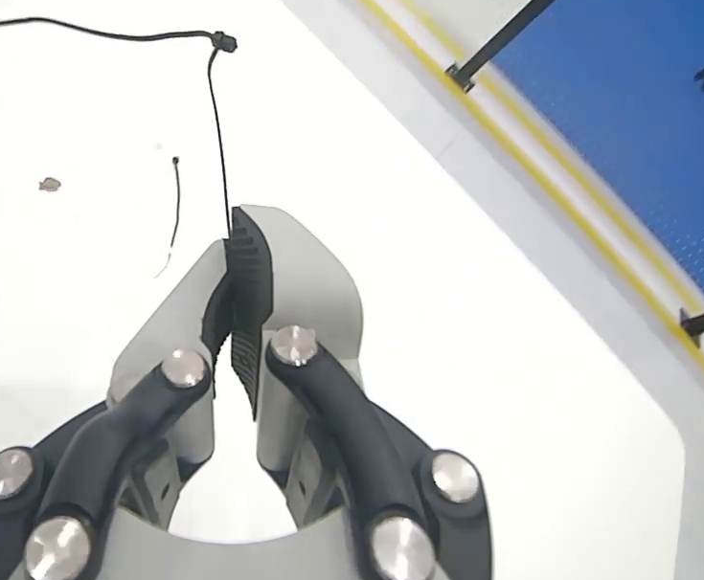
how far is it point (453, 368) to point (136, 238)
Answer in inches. about 10.2 in
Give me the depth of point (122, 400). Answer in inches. about 3.0 in
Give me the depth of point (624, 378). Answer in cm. about 53.6 cm
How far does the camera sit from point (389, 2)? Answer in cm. about 168.6 cm
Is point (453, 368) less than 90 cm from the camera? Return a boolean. true
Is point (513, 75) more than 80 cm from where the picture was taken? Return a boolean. true
